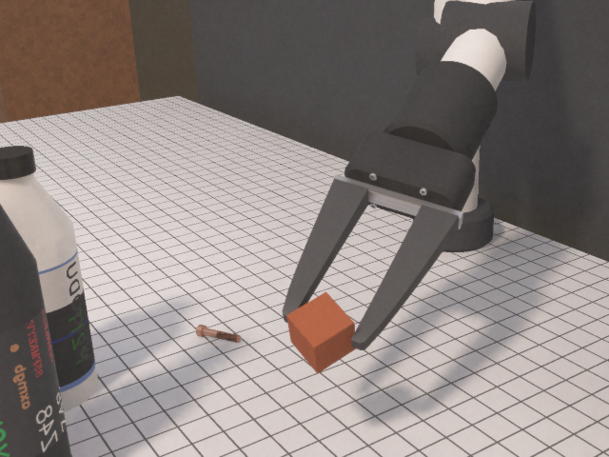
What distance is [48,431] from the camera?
42.4 centimetres

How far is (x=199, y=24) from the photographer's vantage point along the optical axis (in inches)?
56.18

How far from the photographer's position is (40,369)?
413 millimetres

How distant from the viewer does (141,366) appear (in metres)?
0.58

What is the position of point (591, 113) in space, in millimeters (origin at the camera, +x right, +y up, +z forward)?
(273, 109, 743)

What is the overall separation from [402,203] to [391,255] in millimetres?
254

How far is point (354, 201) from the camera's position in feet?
1.62

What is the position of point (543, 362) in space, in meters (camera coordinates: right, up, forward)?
(0.170, -0.095, 0.558)

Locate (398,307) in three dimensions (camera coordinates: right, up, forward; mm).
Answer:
(53, -45, 448)

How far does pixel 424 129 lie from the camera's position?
503mm

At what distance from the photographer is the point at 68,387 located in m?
0.53

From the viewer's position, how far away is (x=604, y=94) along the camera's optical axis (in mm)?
726

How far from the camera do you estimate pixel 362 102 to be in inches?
41.57

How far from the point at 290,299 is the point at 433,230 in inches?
3.81

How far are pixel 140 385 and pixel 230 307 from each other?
12.6cm
